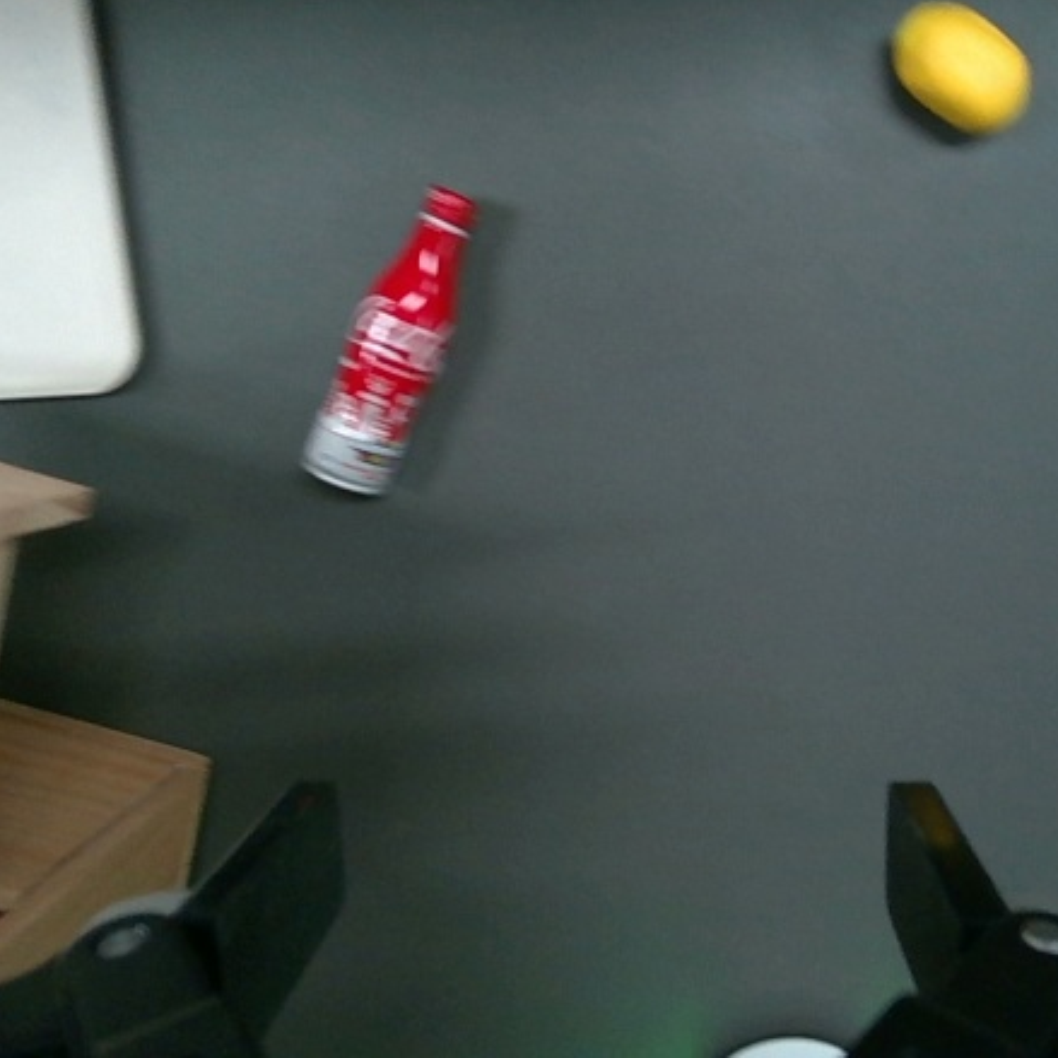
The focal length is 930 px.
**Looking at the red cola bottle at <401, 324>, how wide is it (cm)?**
5.5 centimeters, roughly.

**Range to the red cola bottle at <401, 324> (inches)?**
That's 21.2 inches.

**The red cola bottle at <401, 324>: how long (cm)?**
About 18.8 centimeters, I think.

